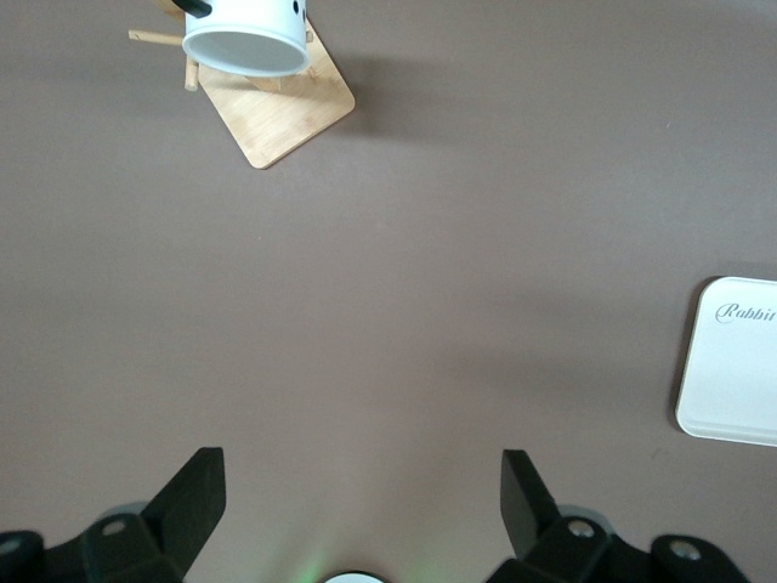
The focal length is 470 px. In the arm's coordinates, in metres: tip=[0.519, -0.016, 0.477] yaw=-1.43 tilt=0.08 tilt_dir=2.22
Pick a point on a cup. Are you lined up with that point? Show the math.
Cup: at (233, 41)
Going straight down, the gripper lands at: (410, 297)
Error right in the image ≈ -0.115 m
Error up in the image ≈ 0.225 m
Image right, in the arm's axes = (cos(yaw), sin(yaw)) = (cos(-1.43), sin(-1.43)) = (0.140, -0.990)
Image up, in the arm's axes = (-sin(yaw), cos(yaw)) = (0.990, 0.140)
Move = error right · image right + error up · image up = -0.115 · (0.140, -0.990) + 0.225 · (0.990, 0.140) = (0.207, 0.145) m
New position = tip + move = (0.519, -0.016) + (0.207, 0.145) = (0.726, 0.129) m
Distance to move = √(0.207² + 0.145²) = 0.253 m
Lined up (within 0.02 m)? 0.253 ≥ 0.02, so no
